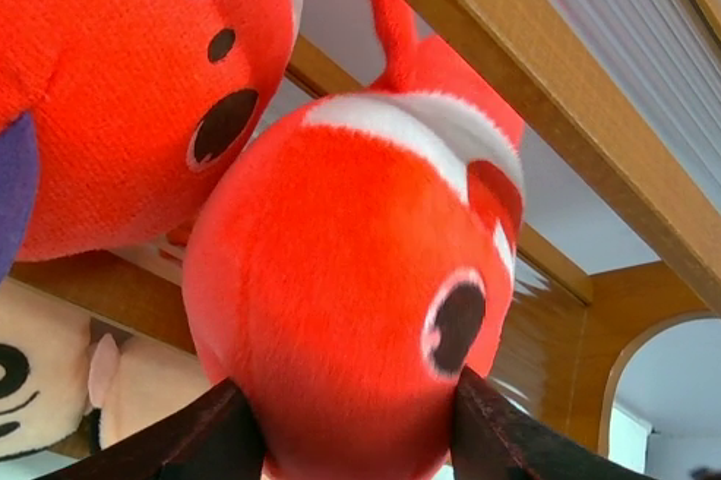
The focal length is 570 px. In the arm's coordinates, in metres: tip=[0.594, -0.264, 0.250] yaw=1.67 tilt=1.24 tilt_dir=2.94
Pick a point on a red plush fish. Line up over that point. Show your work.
Red plush fish: at (351, 256)
Where the gripper would land: (357, 375)
Offset right in the picture ≈ -0.028 m
Offset up in the picture ≈ 0.018 m
Picture right, in the arm's axes = (cos(yaw), sin(yaw)) = (cos(1.67), sin(1.67)) = (-0.099, 0.995)
Picture up, in the arm's axes = (-sin(yaw), cos(yaw)) = (-0.995, -0.099)
Move = offset right · picture right + offset up · picture up = -0.028 · (-0.099, 0.995) + 0.018 · (-0.995, -0.099) = (-0.015, -0.030) m
New position = tip + move = (0.594, -0.264) + (-0.015, -0.030) = (0.579, -0.294) m
Length of the move = √((-0.015)² + (-0.030)²) = 0.034 m
Lined up to begin with (within 0.02 m)? 0.034 ≥ 0.02, so no
